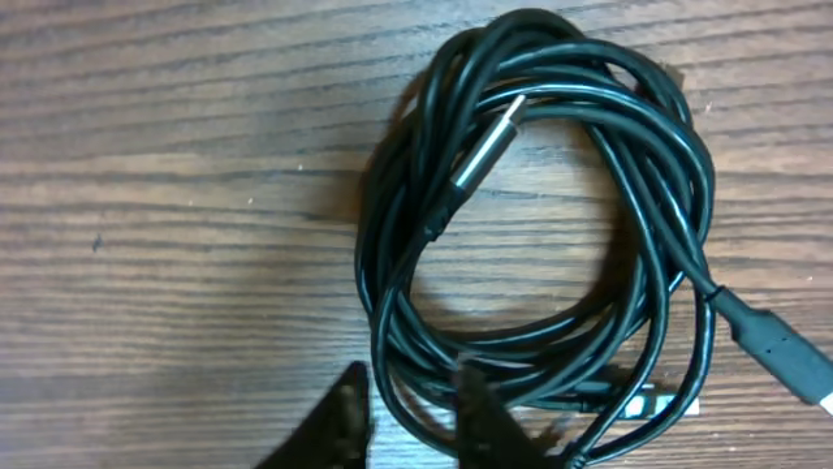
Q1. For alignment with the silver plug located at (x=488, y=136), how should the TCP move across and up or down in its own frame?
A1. 2.0 centimetres right and 4.6 centimetres up

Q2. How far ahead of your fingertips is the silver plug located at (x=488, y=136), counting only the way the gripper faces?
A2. 4.3 centimetres

